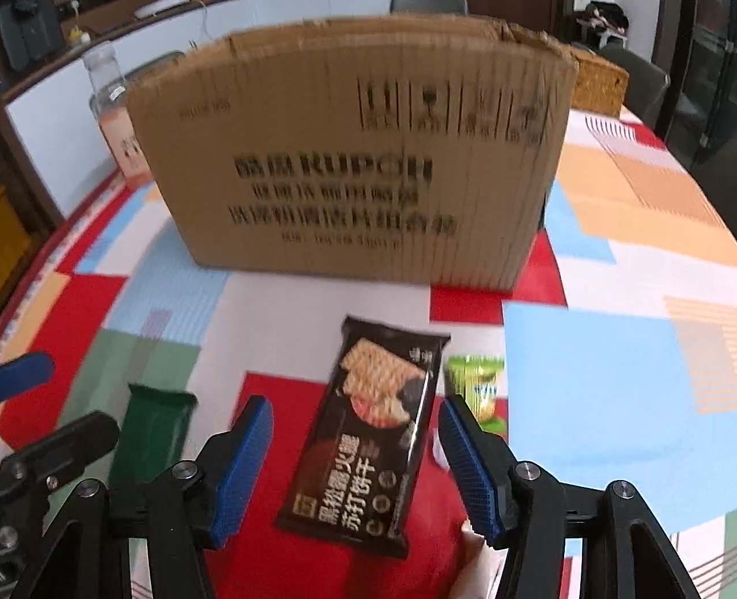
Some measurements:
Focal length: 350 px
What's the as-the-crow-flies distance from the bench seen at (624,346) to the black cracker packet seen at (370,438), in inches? 6.9 inches
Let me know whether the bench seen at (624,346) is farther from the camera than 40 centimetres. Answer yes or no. no
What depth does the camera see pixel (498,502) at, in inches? 2.7 inches
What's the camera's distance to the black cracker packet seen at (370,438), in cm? 15.5 centimetres
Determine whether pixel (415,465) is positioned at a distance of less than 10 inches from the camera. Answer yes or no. yes
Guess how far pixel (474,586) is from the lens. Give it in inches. 3.9 inches
